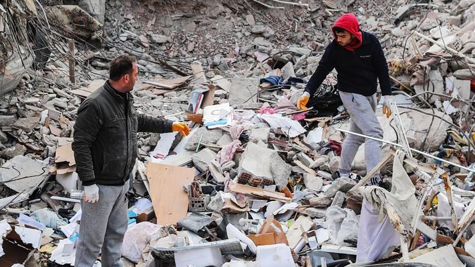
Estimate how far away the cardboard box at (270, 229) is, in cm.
505.1
